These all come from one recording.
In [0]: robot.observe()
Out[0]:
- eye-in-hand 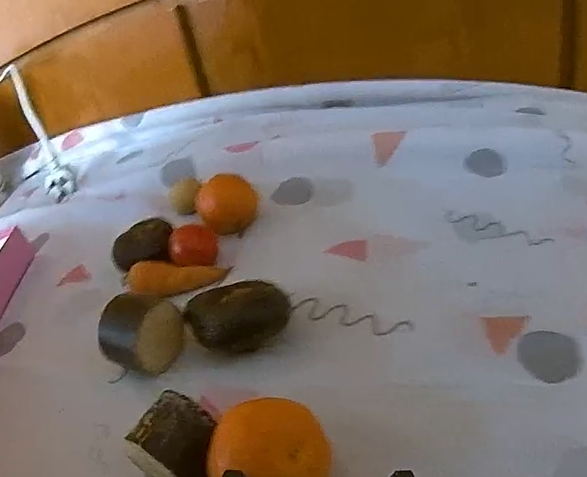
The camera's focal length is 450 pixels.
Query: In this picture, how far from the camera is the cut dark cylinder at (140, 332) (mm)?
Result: 185
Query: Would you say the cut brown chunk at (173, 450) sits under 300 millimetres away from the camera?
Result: Yes
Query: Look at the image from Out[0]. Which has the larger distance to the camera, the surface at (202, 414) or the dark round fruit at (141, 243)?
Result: dark round fruit at (141, 243)
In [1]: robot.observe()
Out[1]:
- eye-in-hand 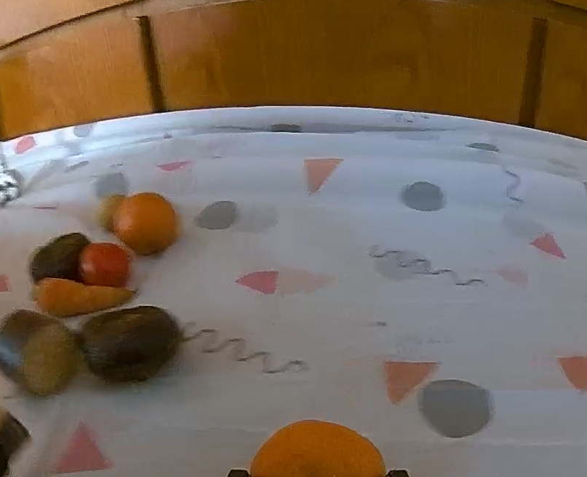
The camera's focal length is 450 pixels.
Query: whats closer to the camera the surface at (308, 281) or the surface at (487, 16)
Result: surface at (308, 281)
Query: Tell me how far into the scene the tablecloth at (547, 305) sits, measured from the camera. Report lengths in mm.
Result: 215
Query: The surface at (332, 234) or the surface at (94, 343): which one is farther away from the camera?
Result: surface at (332, 234)
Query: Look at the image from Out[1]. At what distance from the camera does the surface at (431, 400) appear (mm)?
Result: 166
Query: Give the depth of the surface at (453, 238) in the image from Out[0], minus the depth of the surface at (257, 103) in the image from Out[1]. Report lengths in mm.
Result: -214
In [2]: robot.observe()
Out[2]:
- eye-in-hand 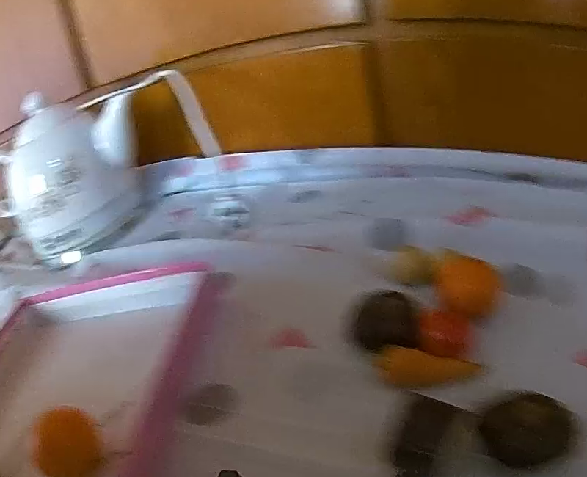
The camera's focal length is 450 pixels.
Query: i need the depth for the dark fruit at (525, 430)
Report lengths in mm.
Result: 160
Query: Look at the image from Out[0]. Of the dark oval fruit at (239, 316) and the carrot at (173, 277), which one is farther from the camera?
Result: carrot
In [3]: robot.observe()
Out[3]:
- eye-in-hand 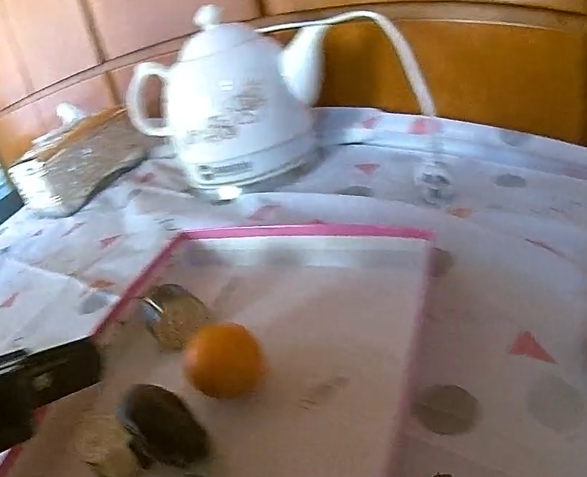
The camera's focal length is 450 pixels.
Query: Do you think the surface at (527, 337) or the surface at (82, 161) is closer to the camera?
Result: surface at (527, 337)
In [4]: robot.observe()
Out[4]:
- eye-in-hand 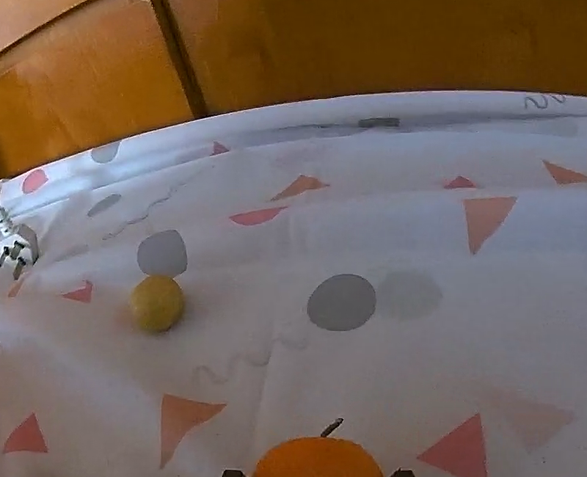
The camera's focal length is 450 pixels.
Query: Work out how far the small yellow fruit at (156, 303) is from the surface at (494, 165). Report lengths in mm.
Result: 210
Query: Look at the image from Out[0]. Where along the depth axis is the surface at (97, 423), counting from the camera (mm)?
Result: 180
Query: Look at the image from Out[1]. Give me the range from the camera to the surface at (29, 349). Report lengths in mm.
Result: 165
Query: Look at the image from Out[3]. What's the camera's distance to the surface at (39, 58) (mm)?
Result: 869
